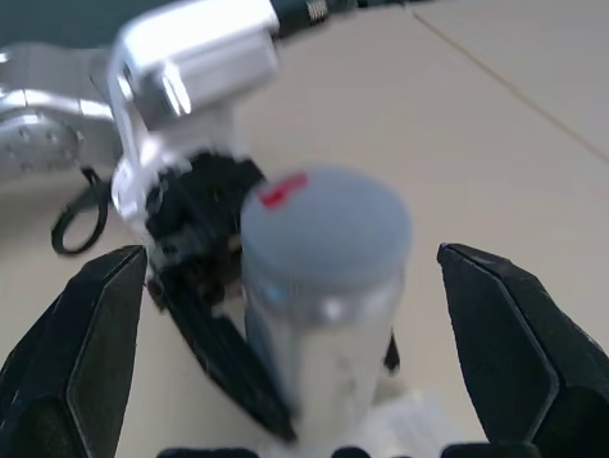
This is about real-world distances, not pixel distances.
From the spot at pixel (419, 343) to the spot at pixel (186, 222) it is 24 cm.
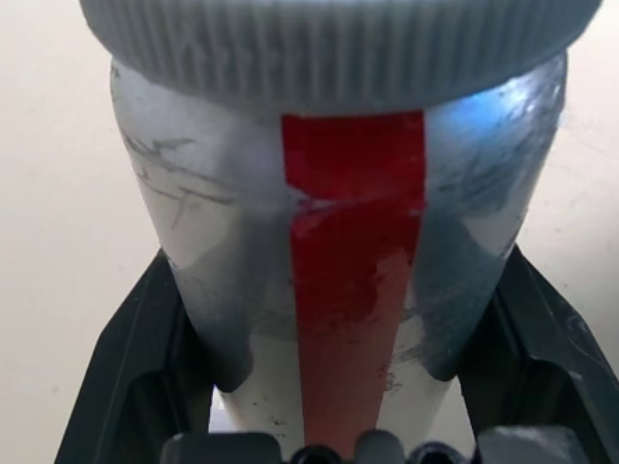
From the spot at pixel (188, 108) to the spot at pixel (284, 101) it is 1 cm.
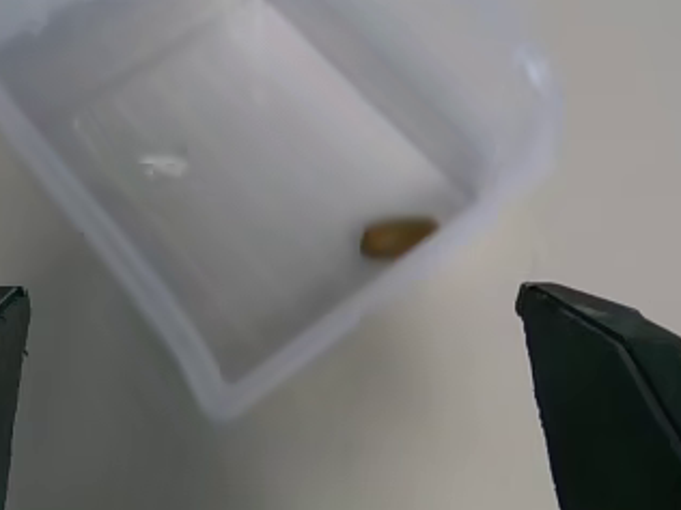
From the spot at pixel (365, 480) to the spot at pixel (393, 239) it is 6 cm.
